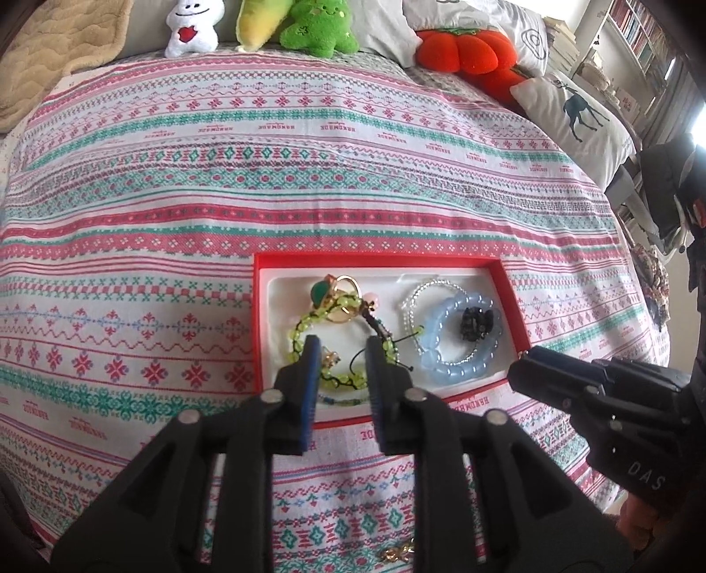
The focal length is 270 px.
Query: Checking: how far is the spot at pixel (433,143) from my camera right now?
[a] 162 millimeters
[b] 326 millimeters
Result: b
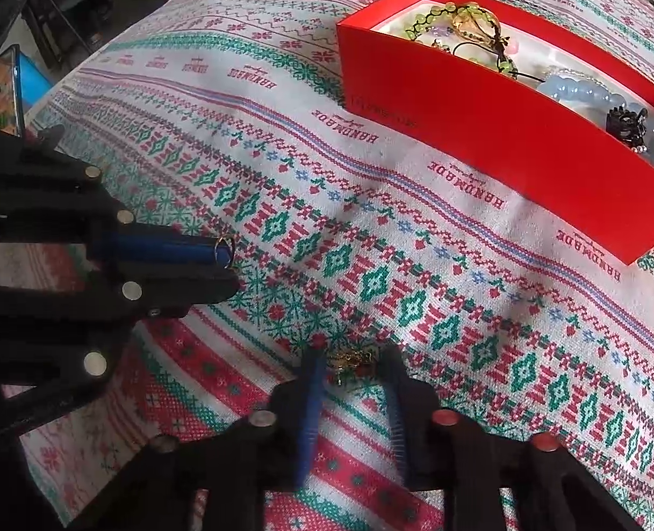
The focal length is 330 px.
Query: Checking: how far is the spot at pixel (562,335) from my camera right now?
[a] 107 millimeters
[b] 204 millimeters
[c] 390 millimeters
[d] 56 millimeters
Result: a
